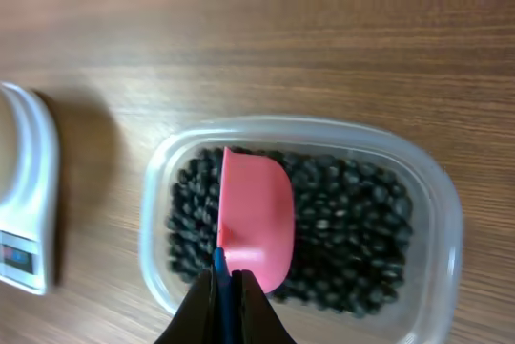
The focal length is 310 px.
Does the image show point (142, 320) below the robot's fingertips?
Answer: Yes
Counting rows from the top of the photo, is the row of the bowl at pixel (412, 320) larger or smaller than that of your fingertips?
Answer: Larger
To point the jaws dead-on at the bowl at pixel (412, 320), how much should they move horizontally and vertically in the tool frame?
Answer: Right: 8.6 centimeters; down: 5.1 centimeters
